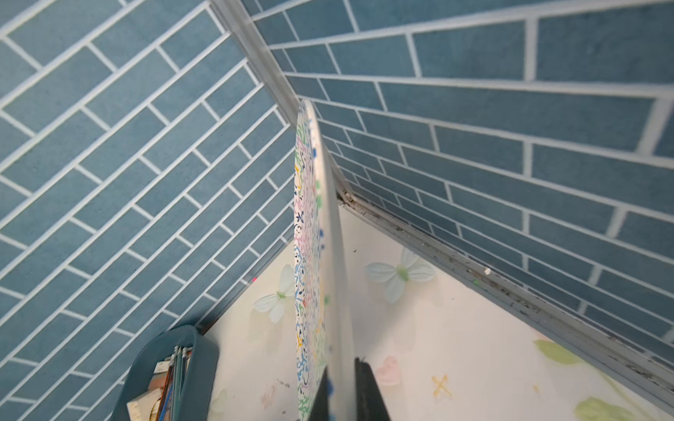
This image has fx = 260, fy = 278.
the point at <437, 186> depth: 35.2 centimeters
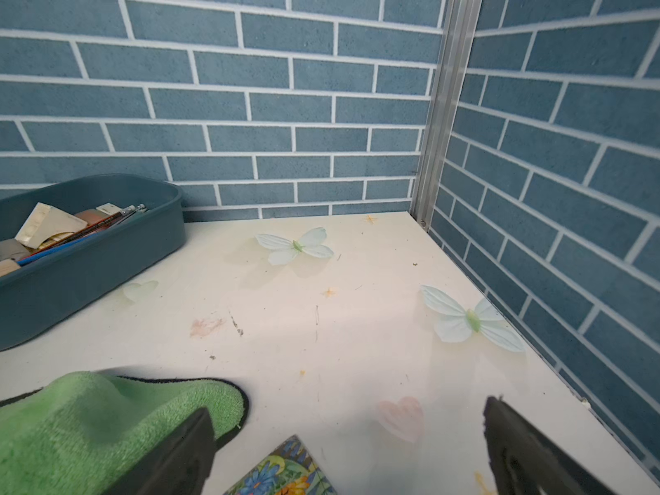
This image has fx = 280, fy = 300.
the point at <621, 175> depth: 22.9 centimeters
